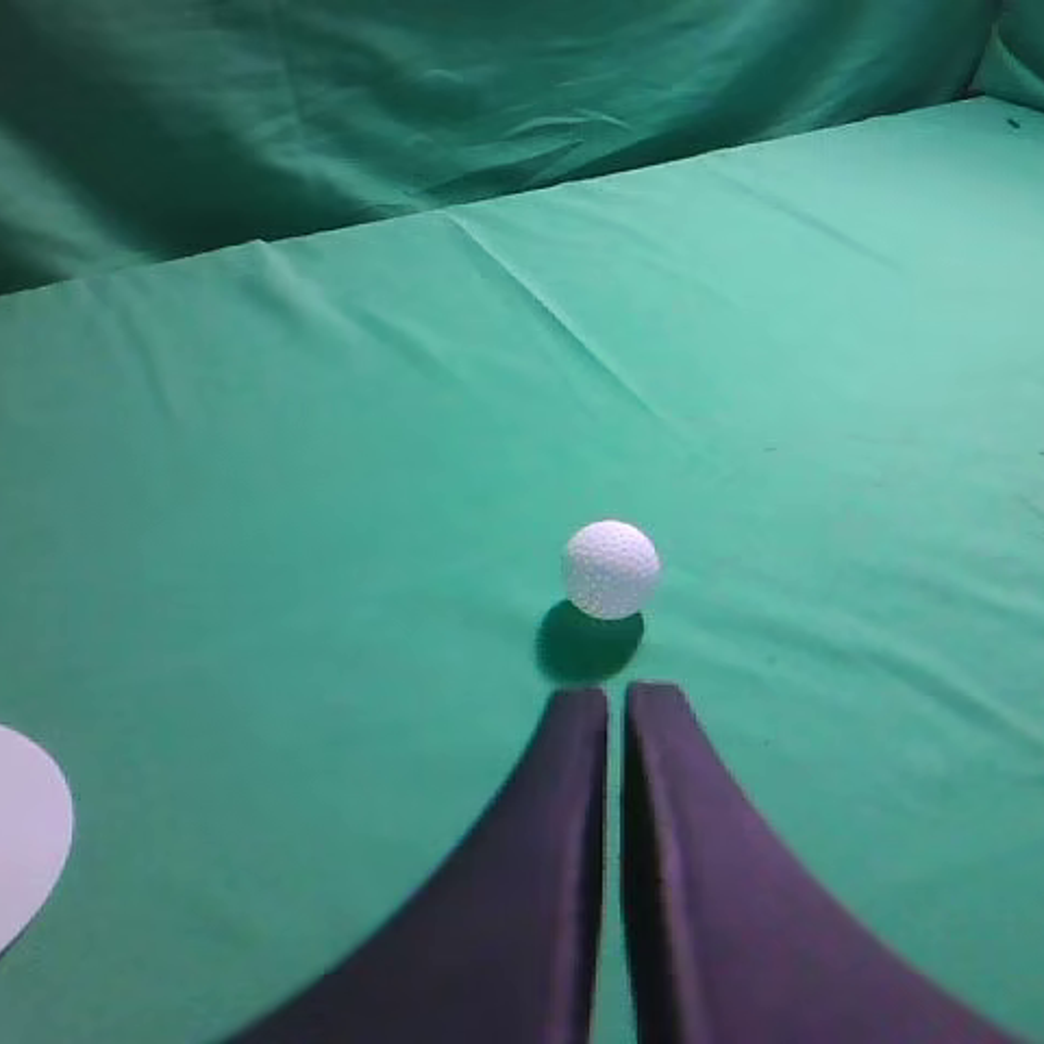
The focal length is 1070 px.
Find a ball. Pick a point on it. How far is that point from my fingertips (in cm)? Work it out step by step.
Where the fingertips would meet: at (623, 767), depth ≈ 12.0 cm
Ball: at (610, 555), depth ≈ 41.2 cm
Ahead = object depth - fingertip depth = 41.2 - 12.0 = 29.2 cm
Right of the fingertips ≈ 0.0 cm
Down from the fingertips ≈ -0.5 cm
Total distance = sqrt(ahead^2 + right^2 + down^2) = sqrt(29.2^2 + 0.0^2 + (-0.5)^2) = 29.2 cm
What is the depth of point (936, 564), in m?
0.464
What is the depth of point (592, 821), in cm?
8.9
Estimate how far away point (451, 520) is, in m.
0.486
